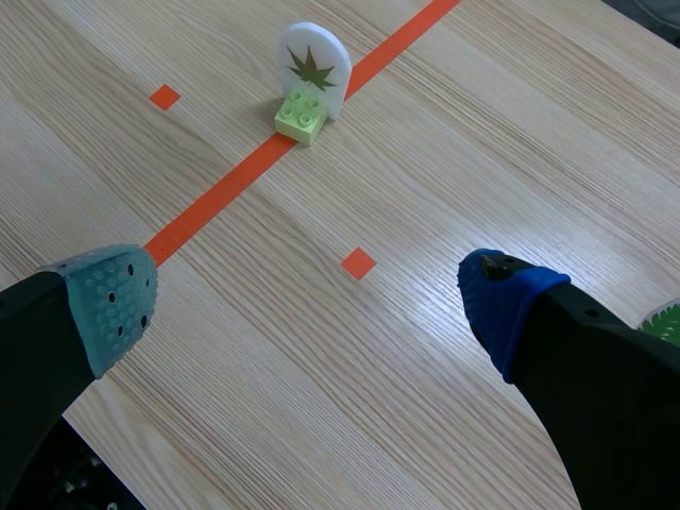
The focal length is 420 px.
What is the depth separation between the point at (602,427) and the point at (621,211), the farther of the two, in mm? 279
What is the depth separation between the point at (411,387) and the point at (500,88), the farther of the two, in mm? 92
Which one's further back, the point at (376,135) or the point at (418,486)? point at (376,135)
Compute the depth of the point at (47,233) in camera coordinates. (in mm) 301
How far would I have to move to get from the point at (47,233) to the point at (500,88) in a straight line, in mm? 395
Can you estimate how far the point at (376,135) is from the point at (621,211), in mm? 218
